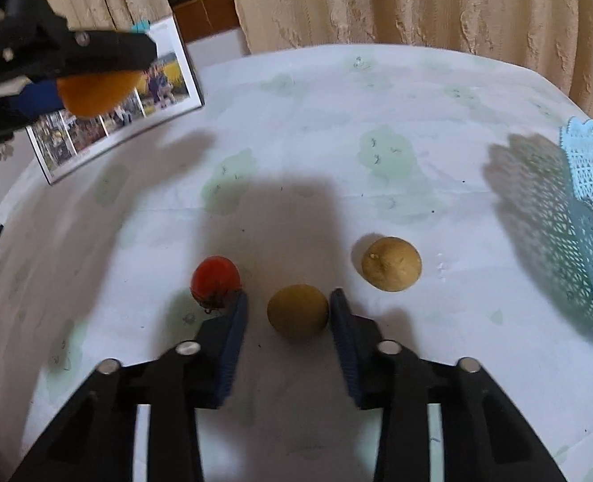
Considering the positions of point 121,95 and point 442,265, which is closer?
point 121,95

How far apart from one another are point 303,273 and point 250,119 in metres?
0.189

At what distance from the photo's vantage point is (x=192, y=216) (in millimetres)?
186

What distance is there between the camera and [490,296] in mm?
113

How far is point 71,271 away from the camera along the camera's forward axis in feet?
0.574

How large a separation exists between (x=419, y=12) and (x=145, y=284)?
0.738m

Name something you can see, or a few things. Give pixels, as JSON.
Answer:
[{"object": "blue basket", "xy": [592, 185]}]

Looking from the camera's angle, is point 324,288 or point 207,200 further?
point 207,200

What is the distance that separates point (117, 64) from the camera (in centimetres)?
6.9

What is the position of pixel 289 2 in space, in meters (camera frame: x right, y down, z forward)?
(-0.009, -0.516, 0.424)

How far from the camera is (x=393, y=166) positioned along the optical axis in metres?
0.182

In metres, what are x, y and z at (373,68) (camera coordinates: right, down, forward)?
(0.103, -0.224, 0.298)

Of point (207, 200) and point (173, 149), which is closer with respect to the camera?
point (207, 200)

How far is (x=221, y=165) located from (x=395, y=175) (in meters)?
0.139

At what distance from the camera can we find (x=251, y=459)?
0.296 feet

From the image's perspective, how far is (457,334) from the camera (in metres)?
0.107

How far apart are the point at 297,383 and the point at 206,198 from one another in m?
0.146

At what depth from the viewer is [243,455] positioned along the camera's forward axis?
91 mm
